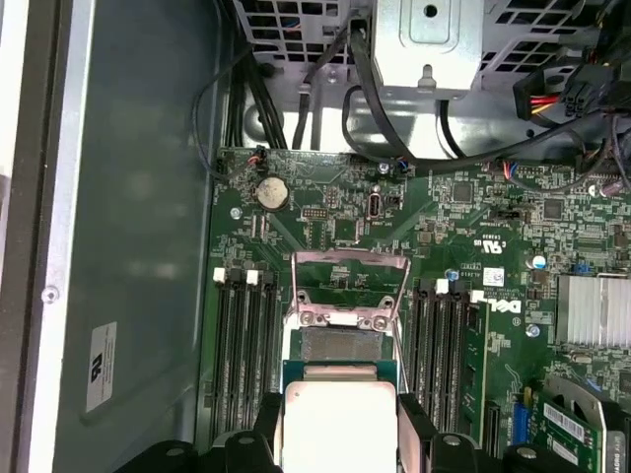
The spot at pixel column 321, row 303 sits 25.2 centimeters from the camera.
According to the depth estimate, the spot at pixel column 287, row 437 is 14.5 centimeters from the camera.
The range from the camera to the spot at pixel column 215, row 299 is 25.4 centimeters.
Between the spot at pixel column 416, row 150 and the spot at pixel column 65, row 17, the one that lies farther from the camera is the spot at pixel column 416, row 150.
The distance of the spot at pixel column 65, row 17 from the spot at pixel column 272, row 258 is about 16.9 centimeters.
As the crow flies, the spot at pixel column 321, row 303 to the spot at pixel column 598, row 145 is 20.5 centimeters.
